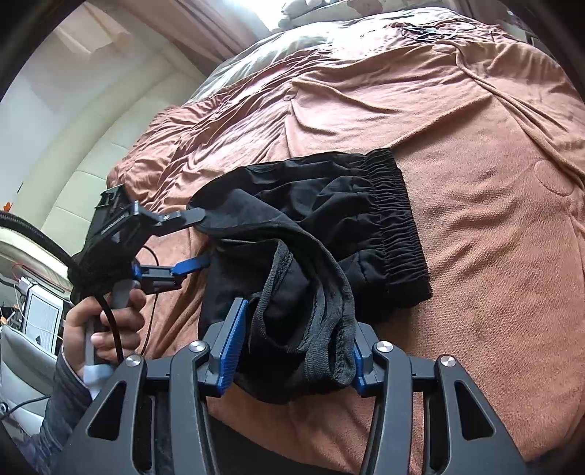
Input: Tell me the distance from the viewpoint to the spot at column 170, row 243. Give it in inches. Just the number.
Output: 14.7
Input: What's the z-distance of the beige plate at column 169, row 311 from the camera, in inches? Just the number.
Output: Not in this picture.
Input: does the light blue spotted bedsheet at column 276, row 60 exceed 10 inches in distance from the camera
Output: Can't see any light blue spotted bedsheet.
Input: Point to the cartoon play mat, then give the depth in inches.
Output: No cartoon play mat visible.
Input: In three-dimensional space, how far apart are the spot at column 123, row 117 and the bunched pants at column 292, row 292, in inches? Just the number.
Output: 62.9
